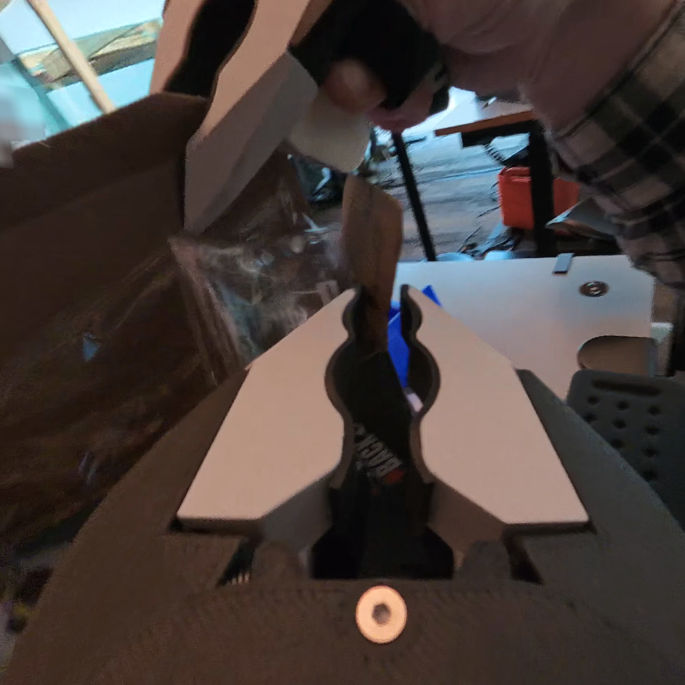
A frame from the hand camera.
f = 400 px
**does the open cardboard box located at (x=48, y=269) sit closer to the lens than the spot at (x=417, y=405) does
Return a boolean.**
true

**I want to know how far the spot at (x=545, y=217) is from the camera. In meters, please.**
1.591 m

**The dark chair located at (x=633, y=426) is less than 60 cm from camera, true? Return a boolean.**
true

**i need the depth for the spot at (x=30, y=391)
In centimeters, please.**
14.9 cm

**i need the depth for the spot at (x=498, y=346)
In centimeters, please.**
47.2 cm

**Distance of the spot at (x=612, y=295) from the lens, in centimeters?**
46.0 cm

